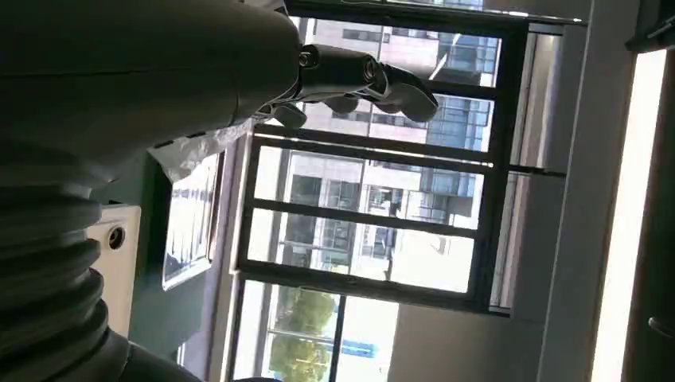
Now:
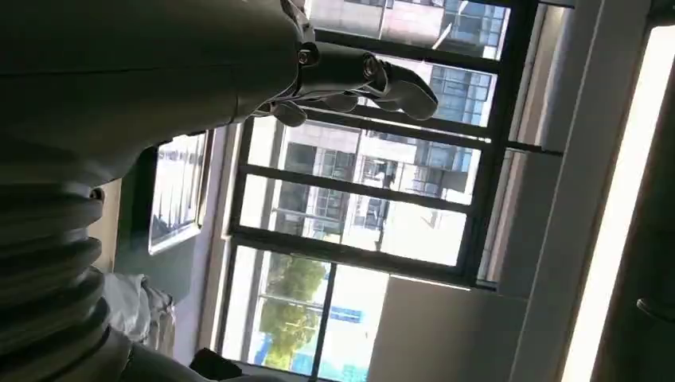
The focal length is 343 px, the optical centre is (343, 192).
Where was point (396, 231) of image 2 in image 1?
[405, 260]
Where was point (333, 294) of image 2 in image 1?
[343, 326]
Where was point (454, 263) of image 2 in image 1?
[465, 289]
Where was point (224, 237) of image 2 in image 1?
[232, 272]
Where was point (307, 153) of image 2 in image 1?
[312, 185]
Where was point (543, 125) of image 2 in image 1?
[543, 147]
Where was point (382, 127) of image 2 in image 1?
[385, 157]
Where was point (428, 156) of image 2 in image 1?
[433, 182]
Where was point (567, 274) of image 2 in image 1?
[582, 296]
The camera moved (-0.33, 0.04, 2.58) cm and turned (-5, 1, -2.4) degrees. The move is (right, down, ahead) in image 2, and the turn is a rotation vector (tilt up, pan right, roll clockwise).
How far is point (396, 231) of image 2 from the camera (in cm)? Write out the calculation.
Match in image 1: (405, 260)
Lens distortion: small
Without the rotation = (405, 260) rotated by (5, -1, 2.4) degrees = (396, 232)
Disparity in y = 232 − 231 = 1 px, too small to triangulate
Depth ≈ 305.8 cm
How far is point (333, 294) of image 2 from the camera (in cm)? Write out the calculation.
Match in image 1: (343, 326)
Lens distortion: small
Without the rotation = (343, 326) rotated by (5, -1, 2.4) degrees = (332, 292)
Disparity in y = 292 − 294 = -2 px, too small to triangulate
Depth ≈ 314.6 cm
